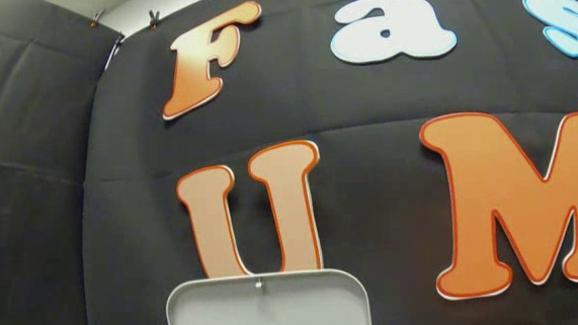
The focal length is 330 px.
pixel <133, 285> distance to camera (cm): 65.0
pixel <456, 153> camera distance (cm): 47.7
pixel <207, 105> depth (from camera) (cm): 74.3
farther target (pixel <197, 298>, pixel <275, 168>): pixel <275, 168>
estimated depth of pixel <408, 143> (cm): 52.4
